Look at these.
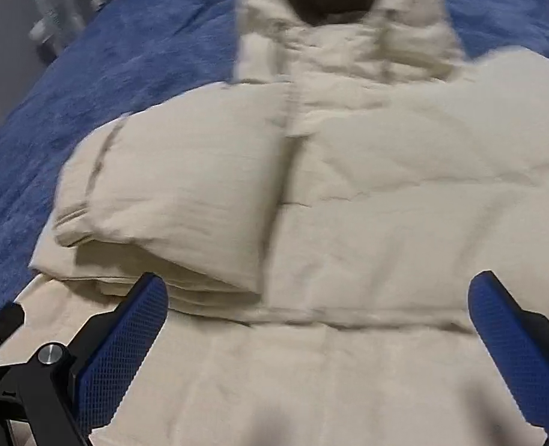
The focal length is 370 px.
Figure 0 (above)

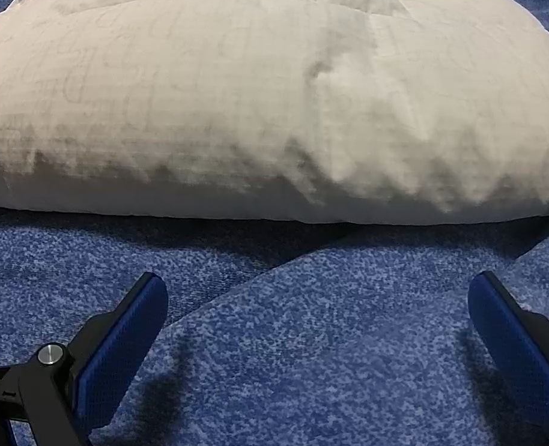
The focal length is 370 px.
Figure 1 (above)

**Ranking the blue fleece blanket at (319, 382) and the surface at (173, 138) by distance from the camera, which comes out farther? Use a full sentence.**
Of the blue fleece blanket at (319, 382) and the surface at (173, 138), the one sitting further away is the surface at (173, 138).

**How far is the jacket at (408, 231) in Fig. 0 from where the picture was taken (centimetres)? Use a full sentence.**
In camera coordinates, the jacket at (408, 231) in Fig. 0 has a depth of 20 centimeters.

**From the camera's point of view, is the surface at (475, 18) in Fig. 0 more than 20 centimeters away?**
yep

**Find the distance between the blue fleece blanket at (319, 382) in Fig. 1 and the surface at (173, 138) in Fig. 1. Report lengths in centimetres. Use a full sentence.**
The distance from the blue fleece blanket at (319, 382) in Fig. 1 to the surface at (173, 138) in Fig. 1 is 11 centimeters.

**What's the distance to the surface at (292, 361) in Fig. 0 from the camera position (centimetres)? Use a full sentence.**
The distance from the camera to the surface at (292, 361) in Fig. 0 is 20 centimeters.

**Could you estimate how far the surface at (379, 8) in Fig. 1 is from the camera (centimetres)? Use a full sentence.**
Along the camera's viewing axis, the surface at (379, 8) in Fig. 1 is 18 centimeters out.

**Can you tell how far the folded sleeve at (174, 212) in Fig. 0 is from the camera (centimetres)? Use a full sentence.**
Along the camera's viewing axis, the folded sleeve at (174, 212) in Fig. 0 is 20 centimeters out.

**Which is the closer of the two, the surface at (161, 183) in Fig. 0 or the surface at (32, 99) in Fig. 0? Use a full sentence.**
Between the surface at (161, 183) in Fig. 0 and the surface at (32, 99) in Fig. 0, the one more in the foreground is the surface at (161, 183) in Fig. 0.

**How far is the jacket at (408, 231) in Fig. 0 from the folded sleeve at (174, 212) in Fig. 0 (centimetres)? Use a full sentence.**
The distance separating the jacket at (408, 231) in Fig. 0 and the folded sleeve at (174, 212) in Fig. 0 is roughly 13 centimeters.

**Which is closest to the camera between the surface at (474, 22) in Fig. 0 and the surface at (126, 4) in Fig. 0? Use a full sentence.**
The nearer to the camera, of the surface at (474, 22) in Fig. 0 and the surface at (126, 4) in Fig. 0, is the surface at (474, 22) in Fig. 0.

